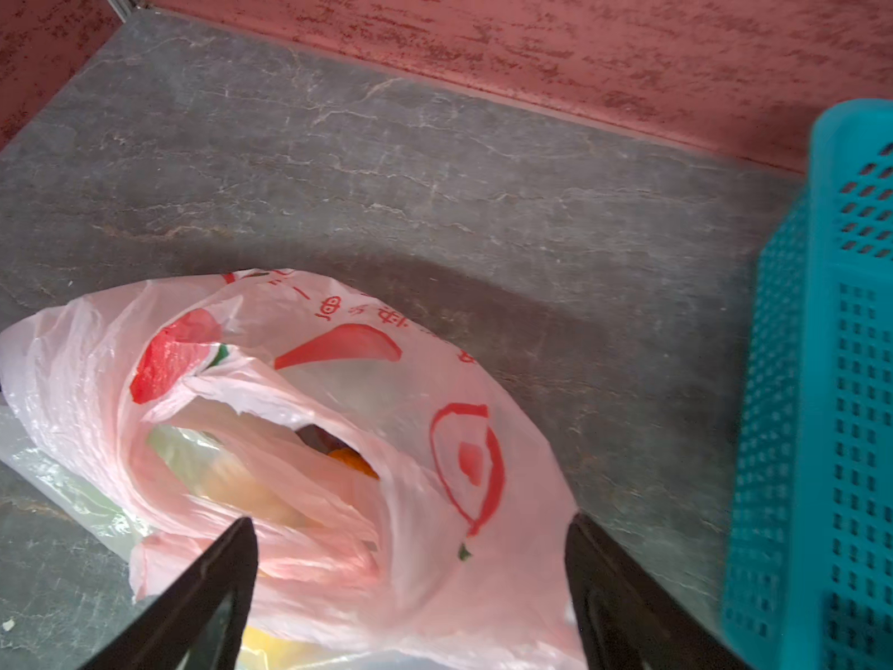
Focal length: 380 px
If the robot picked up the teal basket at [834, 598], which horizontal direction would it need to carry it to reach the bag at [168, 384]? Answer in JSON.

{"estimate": "left"}

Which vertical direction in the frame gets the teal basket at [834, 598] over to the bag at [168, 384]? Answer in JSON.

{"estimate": "up"}

